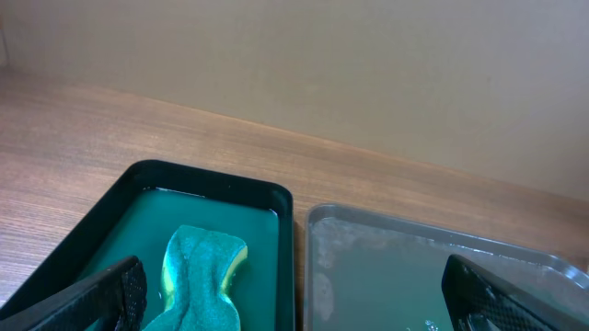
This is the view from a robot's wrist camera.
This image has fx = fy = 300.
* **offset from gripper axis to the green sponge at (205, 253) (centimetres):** left: 7.8 / down: 11.3
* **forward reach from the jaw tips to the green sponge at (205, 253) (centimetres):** 13.2
